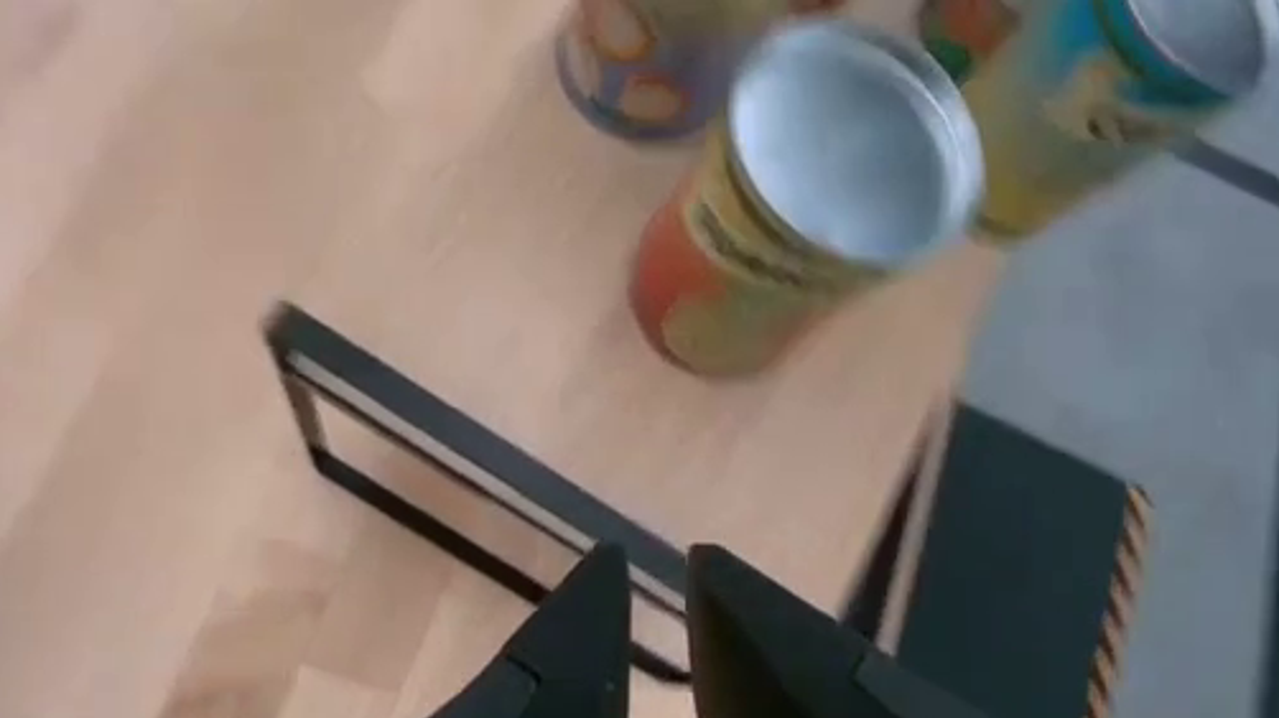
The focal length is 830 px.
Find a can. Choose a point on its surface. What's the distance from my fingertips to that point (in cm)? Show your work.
Where the fingertips would meet: at (661, 600), depth ≈ 10.9 cm
Can: at (829, 189), depth ≈ 20.5 cm
Forward = object depth − fingertip depth = 20.5 − 10.9 = 9.6 cm
Right of the fingertips ≈ 5.1 cm
Down from the fingertips ≈ -8.5 cm
Total distance = √(forward² + right² + down²) = √(9.6² + 5.1² + (-8.5)²) = 13.8 cm
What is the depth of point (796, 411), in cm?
29.0
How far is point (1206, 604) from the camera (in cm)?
142.2
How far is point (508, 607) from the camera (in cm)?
40.1
